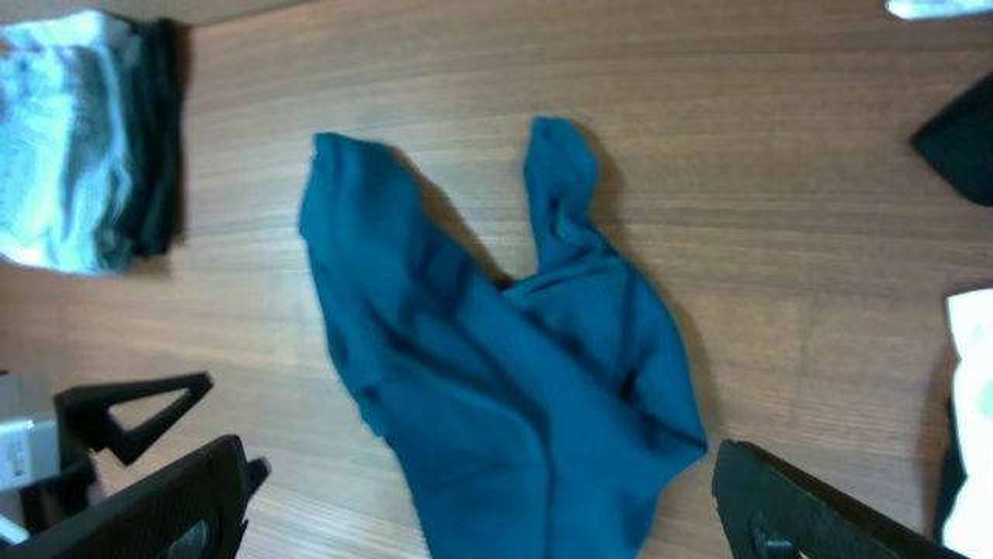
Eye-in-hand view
<question>After a 20 inches push forward along its pointing axis, is the end effector still shy of the blue cloth near x=518, y=382?</question>
<answer>no</answer>
<question>Estimate how much forward motion is left before the fingertips draw even with the black garment near x=953, y=140.</question>
<answer>approximately 9.8 inches</answer>
<question>Check: the black garment near x=953, y=140 lies to the left of the end effector?</question>
<answer>no</answer>
<question>Before grasping the blue cloth near x=518, y=382, should you move the gripper right?</question>
<answer>yes</answer>
